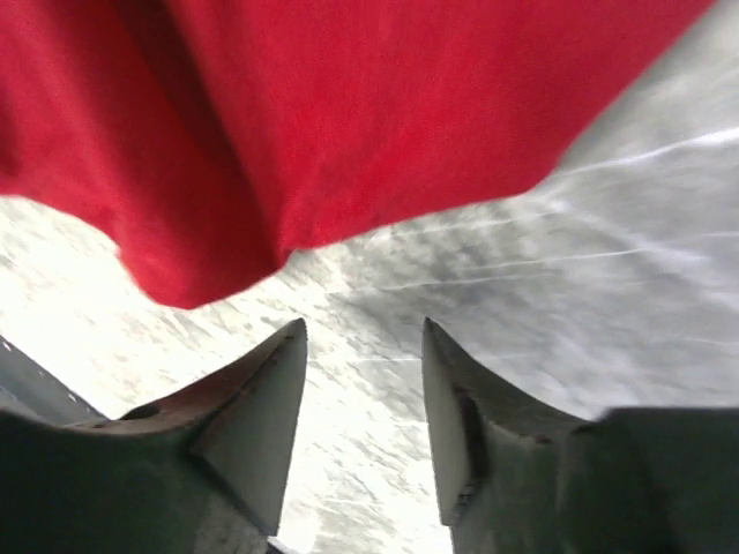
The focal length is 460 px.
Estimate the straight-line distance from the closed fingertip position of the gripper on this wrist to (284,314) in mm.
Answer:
44

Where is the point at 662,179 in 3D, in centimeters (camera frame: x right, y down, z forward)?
(6.5, -2.2, 10.4)

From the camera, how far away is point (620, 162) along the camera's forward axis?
0.104m

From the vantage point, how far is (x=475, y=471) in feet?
0.223

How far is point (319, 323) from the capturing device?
17.6 centimetres

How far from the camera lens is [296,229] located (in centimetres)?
14.4

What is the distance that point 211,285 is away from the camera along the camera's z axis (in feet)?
0.445

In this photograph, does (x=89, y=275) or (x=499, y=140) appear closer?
(x=499, y=140)

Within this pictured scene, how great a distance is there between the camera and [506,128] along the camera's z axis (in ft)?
0.347

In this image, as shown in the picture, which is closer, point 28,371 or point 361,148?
point 361,148

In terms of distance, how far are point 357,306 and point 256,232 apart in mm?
45

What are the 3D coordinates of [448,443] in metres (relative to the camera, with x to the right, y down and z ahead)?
(0.014, 0.035, 0.093)

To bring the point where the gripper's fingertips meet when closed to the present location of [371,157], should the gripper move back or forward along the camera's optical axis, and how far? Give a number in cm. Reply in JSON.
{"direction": "back", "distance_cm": 2.6}

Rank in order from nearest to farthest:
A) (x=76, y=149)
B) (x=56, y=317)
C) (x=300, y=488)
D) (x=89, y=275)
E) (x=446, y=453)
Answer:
(x=446, y=453)
(x=76, y=149)
(x=89, y=275)
(x=56, y=317)
(x=300, y=488)

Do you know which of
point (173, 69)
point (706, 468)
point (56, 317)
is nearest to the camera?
point (706, 468)

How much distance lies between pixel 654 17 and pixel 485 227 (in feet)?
0.194

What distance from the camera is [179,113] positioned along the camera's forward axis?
121mm

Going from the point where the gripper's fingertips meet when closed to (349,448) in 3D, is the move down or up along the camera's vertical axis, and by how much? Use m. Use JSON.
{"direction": "down", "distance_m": 0.068}

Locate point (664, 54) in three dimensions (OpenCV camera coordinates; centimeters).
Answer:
(5.7, -4.4, 9.0)

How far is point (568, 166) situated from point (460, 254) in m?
0.039

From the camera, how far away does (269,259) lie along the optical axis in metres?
0.145

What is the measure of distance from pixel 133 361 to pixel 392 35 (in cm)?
22.7

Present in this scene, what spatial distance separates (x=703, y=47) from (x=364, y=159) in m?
0.078

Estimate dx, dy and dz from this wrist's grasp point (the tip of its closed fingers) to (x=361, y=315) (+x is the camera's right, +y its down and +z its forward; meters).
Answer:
(-0.001, -0.004, 0.016)

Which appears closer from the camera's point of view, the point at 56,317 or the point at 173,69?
the point at 173,69

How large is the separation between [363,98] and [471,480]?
0.090m

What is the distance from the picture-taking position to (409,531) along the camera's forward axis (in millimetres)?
262
